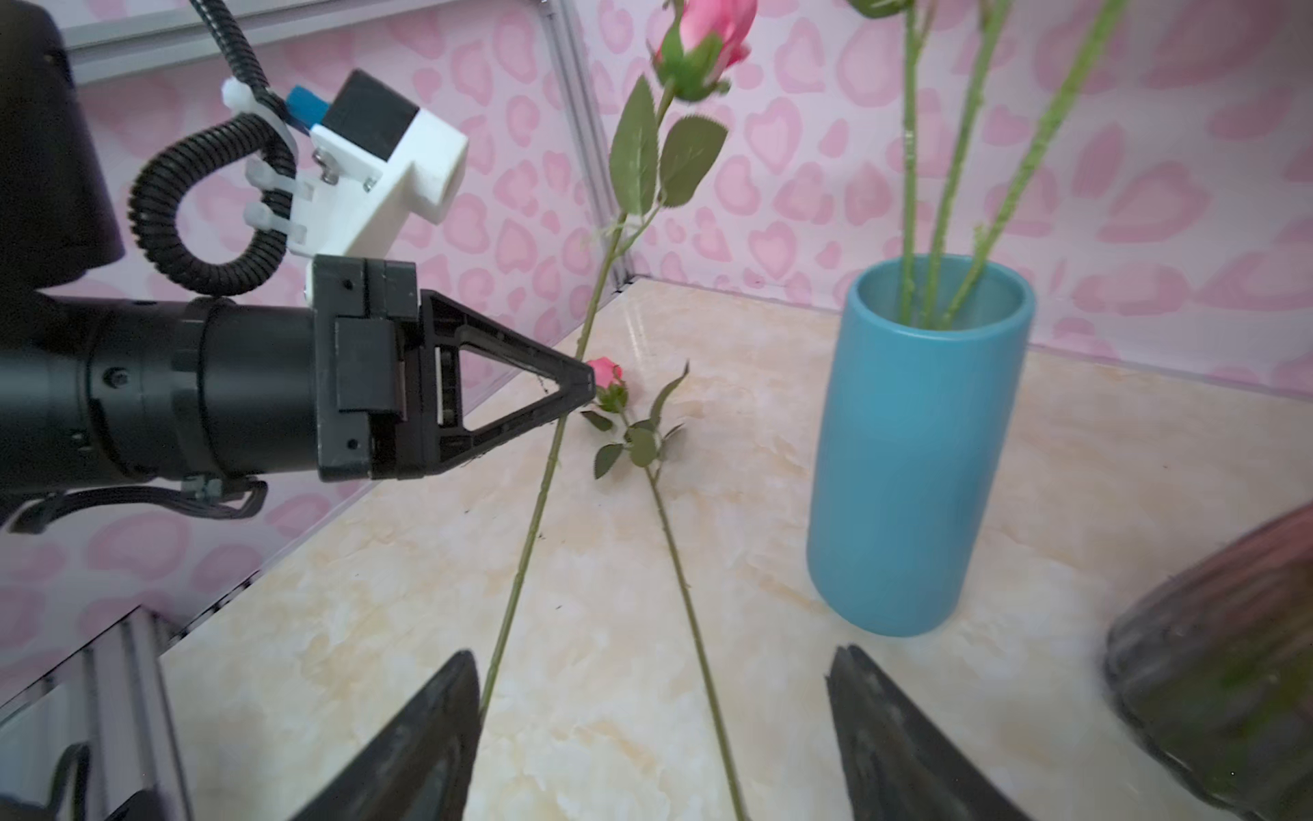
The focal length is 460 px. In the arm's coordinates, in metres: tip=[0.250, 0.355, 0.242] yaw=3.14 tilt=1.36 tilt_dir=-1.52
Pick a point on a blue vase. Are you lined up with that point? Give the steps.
Blue vase: pixel (923, 388)
Where the gripper would land if it went straight down: below the image
Error right in the image: about 0.108 m
Error up in the image: about 0.112 m
Image right, in the arm's axes = (cos(yaw), sin(yaw)) = (cos(3.14), sin(3.14)) = (-1.000, 0.002)
Image up, in the arm's axes = (-sin(yaw), cos(yaw)) = (-0.002, -1.000)
Move = error right * image right + error up * image up = 0.108 * (-1.000, 0.002) + 0.112 * (-0.002, -1.000) = (-0.108, -0.112) m
Goal = tip + move = (0.250, 0.355) + (-0.108, -0.112) = (0.142, 0.243) m
Distance to move = sqrt((-0.108)^2 + (-0.112)^2) = 0.156 m
Lined up (within 0.02 m)? 0.156 >= 0.02, so no
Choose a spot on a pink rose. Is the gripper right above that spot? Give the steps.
Pink rose: pixel (613, 374)
Where the gripper would land if it went straight down: below the image
Error right in the image: about -0.083 m
Error up in the image: about 0.386 m
Image right, in the arm's axes = (cos(yaw), sin(yaw)) = (cos(3.14), sin(3.14)) = (-1.000, 0.002)
Image up, in the arm's axes = (-sin(yaw), cos(yaw)) = (-0.002, -1.000)
Move = error right * image right + error up * image up = -0.083 * (-1.000, 0.002) + 0.386 * (-0.002, -1.000) = (0.082, -0.386) m
Goal = tip + move = (0.250, 0.355) + (0.082, -0.386) = (0.332, -0.031) m
Distance to move = sqrt(0.082^2 + (-0.386)^2) = 0.395 m
Lined up (within 0.02 m)? 0.395 >= 0.02, so no
